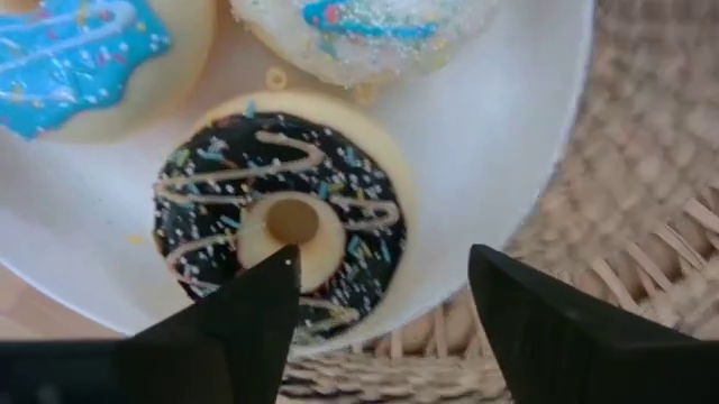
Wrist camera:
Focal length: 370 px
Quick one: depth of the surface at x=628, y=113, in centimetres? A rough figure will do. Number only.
14

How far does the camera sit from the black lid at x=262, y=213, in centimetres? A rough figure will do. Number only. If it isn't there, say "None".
None

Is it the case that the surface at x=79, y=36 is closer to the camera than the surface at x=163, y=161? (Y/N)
Y

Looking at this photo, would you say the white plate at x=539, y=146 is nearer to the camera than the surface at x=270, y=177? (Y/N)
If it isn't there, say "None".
N

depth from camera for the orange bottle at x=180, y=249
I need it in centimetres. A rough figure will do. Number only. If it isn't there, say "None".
None

